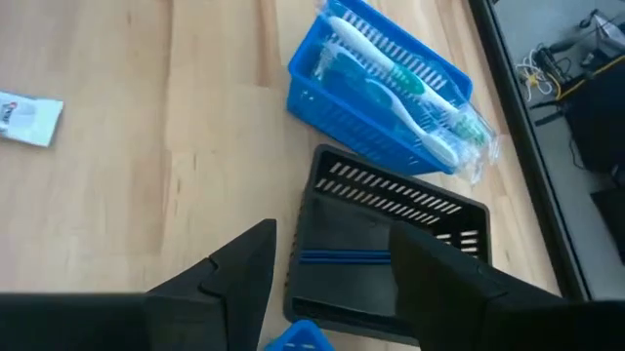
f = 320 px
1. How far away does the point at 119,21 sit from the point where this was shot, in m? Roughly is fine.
0.24
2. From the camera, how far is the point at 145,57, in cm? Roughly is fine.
24
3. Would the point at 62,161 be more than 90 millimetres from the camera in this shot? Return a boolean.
true
